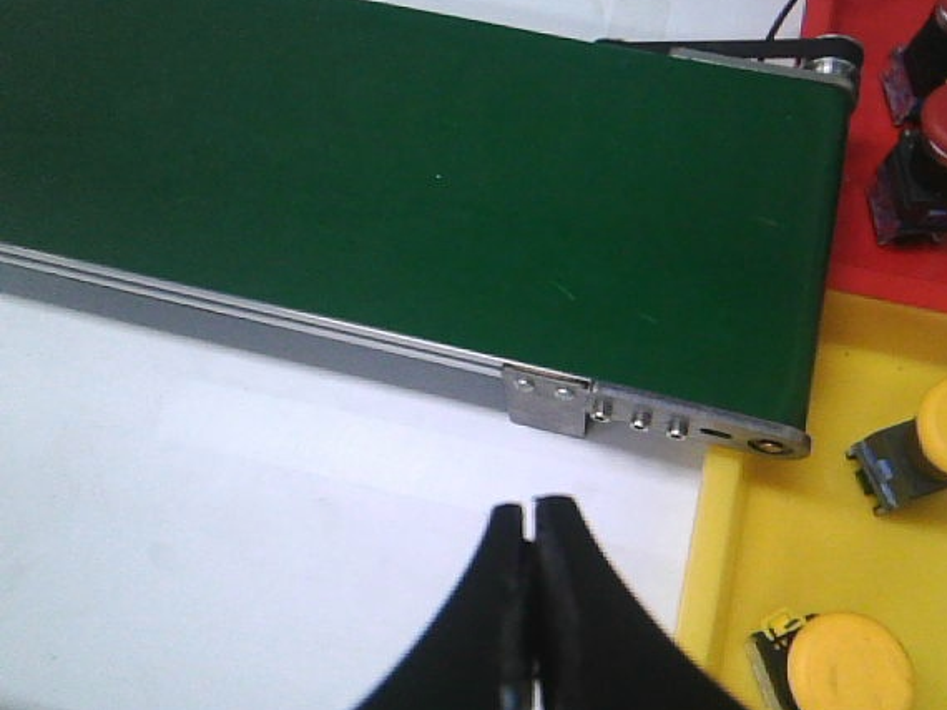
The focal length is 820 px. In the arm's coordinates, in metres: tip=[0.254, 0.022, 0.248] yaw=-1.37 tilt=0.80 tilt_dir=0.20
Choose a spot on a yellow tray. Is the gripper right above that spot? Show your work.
Yellow tray: at (931, 612)
Going straight down, the gripper lands at: (551, 669)
Offset right in the picture ≈ 0.152 m
Offset up in the picture ≈ 0.019 m
Picture right, in the arm's axes = (cos(yaw), sin(yaw)) = (cos(-1.37), sin(-1.37)) = (0.199, -0.980)
Picture up, in the arm's axes = (-sin(yaw), cos(yaw)) = (0.980, 0.199)
Move = offset right · picture right + offset up · picture up = 0.152 · (0.199, -0.980) + 0.019 · (0.980, 0.199) = (0.049, -0.145) m
Target = tip + move = (0.254, 0.022) + (0.049, -0.145) = (0.303, -0.123) m
Length of the move = √(0.049² + (-0.145)²) = 0.153 m
Lined up (within 0.02 m)? 0.153 ≥ 0.02, so no
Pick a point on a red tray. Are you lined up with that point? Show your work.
Red tray: at (864, 236)
Going straight down, the gripper lands at: (551, 669)
Offset right in the picture ≈ 0.153 m
Offset up in the picture ≈ 0.187 m
Picture right, in the arm's axes = (cos(yaw), sin(yaw)) = (cos(-1.37), sin(-1.37)) = (0.199, -0.980)
Picture up, in the arm's axes = (-sin(yaw), cos(yaw)) = (0.980, 0.199)
Move = offset right · picture right + offset up · picture up = 0.153 · (0.199, -0.980) + 0.187 · (0.980, 0.199) = (0.214, -0.113) m
Target = tip + move = (0.254, 0.022) + (0.214, -0.113) = (0.468, -0.091) m
Length of the move = √(0.214² + (-0.113)²) = 0.242 m
Lined up (within 0.02 m)? 0.242 ≥ 0.02, so no
